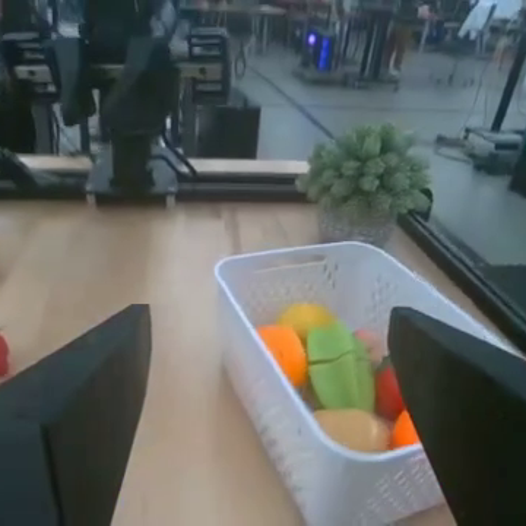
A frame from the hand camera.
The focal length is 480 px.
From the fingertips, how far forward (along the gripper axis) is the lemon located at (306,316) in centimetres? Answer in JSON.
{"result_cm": 24.4}

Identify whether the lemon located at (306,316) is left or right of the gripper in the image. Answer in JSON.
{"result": "right"}

